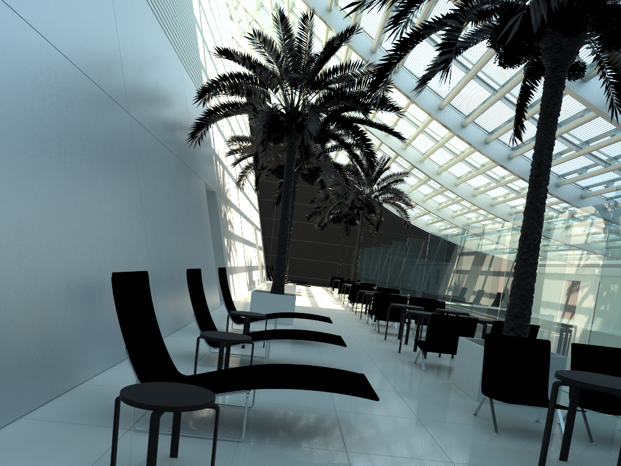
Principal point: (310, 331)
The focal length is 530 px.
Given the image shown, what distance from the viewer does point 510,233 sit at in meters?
10.2

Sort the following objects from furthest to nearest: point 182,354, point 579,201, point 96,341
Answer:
point 579,201 → point 182,354 → point 96,341

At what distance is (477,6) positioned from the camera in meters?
5.61

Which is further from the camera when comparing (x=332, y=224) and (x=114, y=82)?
(x=332, y=224)

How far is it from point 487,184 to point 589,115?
32.1 feet

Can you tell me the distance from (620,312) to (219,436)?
4.93 metres

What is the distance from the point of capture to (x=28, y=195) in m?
4.40

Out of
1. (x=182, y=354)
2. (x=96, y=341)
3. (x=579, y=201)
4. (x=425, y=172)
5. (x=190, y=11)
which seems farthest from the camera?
(x=425, y=172)

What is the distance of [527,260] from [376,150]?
21.6 meters

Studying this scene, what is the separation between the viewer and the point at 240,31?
28.0 m

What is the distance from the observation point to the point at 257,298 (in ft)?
38.6

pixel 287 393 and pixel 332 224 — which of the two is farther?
pixel 332 224

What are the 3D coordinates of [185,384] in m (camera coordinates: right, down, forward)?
(-0.81, 0.34, 3.41)

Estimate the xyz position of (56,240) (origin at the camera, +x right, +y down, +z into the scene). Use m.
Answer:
(-2.32, -0.83, 4.83)

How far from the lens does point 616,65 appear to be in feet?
24.1

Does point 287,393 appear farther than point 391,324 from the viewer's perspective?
No

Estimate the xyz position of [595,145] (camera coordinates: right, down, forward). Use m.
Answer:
(7.59, -4.96, 14.10)

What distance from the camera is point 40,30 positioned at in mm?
4978

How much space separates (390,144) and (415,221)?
12986mm

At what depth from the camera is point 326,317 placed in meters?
9.87

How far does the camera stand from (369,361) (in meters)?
8.19

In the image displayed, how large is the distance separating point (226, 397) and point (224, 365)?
964 mm

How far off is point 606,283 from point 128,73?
712 cm
